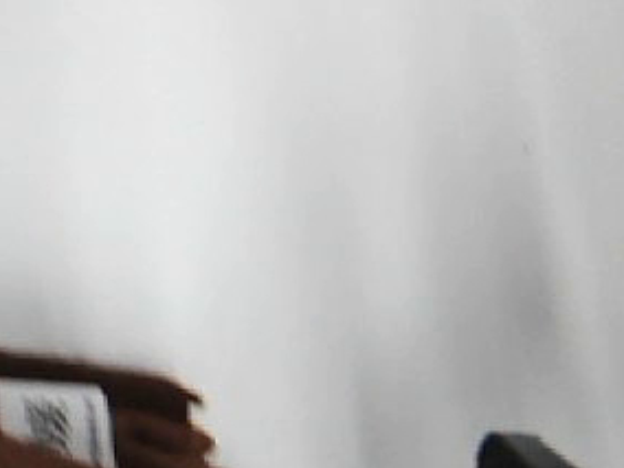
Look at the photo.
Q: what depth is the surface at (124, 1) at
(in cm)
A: 30.5 cm or so.
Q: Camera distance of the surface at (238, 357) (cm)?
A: 31.0 cm or so.
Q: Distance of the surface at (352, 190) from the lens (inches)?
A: Depth: 13.8 in.
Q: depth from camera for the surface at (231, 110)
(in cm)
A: 32.4 cm from the camera.
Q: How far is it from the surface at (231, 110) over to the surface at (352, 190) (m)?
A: Around 0.051 m.
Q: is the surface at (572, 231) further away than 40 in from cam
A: No
